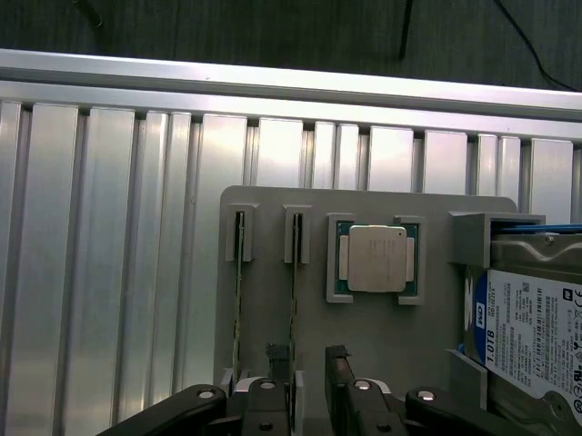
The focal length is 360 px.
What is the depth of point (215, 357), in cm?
24.0
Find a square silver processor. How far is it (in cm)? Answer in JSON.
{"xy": [376, 258], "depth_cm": 23.1}
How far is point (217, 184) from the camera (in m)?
0.251
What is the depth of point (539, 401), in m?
0.169
